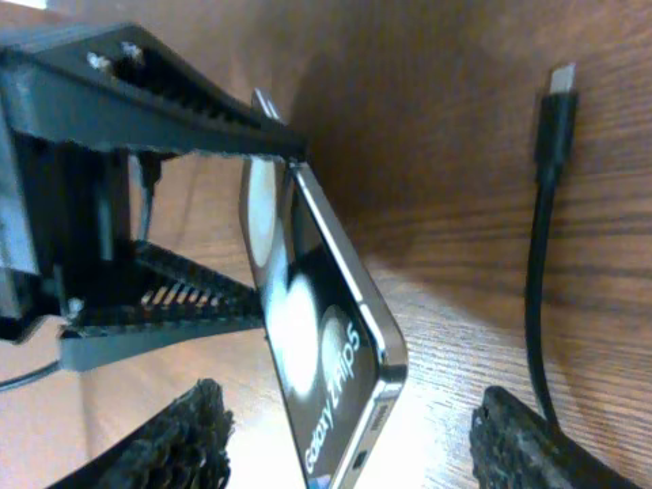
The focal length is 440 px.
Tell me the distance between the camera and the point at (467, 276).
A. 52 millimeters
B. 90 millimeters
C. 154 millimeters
C
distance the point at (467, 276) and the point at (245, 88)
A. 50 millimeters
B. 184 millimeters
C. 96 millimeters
B
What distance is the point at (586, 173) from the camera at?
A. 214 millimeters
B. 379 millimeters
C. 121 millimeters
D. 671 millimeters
C
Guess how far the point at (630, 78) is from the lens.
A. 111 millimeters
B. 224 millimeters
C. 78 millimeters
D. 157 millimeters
A
